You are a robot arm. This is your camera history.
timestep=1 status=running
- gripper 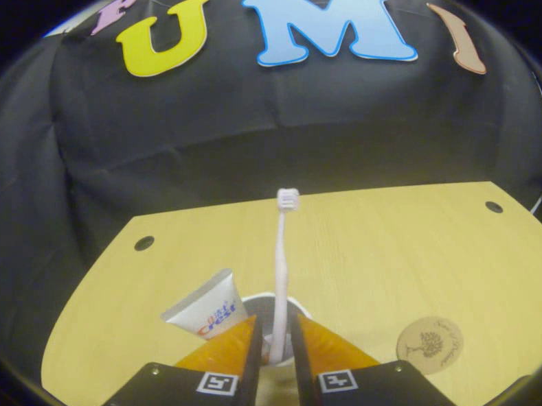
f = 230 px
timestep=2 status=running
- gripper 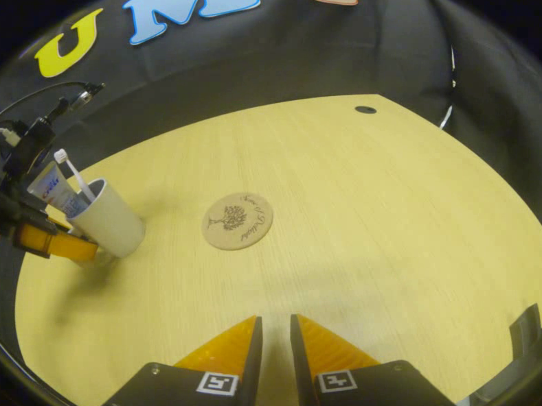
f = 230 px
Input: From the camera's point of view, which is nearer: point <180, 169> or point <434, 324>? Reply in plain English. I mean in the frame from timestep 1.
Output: Between point <180, 169> and point <434, 324>, the one more in the foreground is point <434, 324>.
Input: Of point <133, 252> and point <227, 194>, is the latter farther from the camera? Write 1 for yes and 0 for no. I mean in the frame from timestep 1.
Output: 1
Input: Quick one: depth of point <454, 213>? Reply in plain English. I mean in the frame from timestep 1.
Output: In camera coordinates, point <454, 213> has a depth of 0.360 m.
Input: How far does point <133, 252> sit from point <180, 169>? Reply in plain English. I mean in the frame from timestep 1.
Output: The real-world distance between point <180, 169> and point <133, 252> is approximately 0.275 m.
